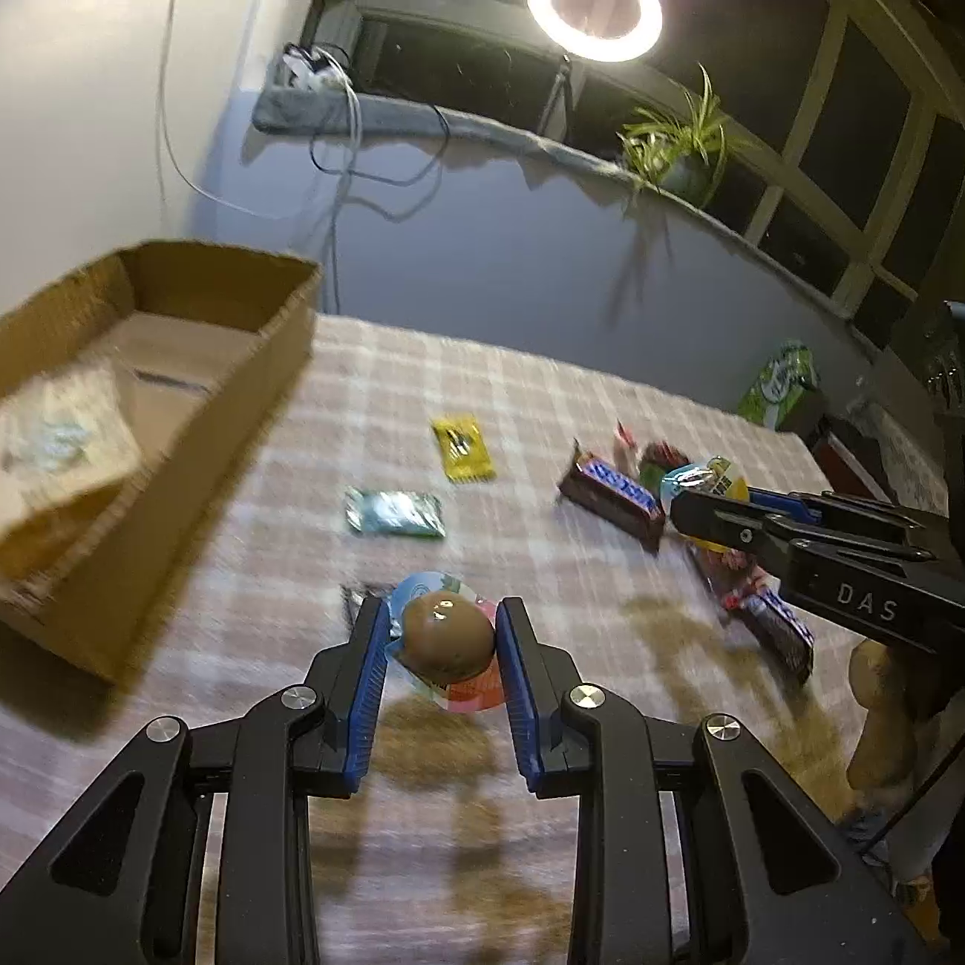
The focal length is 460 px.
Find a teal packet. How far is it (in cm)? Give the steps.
Location: (370, 511)
Edge pixels: (345, 509), (440, 516)
Apparent size = √((440 - 345)² + (516 - 509)²) = 95 px
Actual size ≈ 4.6 cm
Distance from the camera = focal length · actual size / apparent size = 460 · 4.6 / 95 = 22.3 cm
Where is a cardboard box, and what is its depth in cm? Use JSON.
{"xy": [214, 326], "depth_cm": 28.4}
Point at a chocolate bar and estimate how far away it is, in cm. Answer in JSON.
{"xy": [589, 484], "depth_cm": 25.0}
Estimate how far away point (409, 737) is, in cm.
14.5
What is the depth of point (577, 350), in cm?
80.4
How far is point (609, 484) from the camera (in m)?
0.25
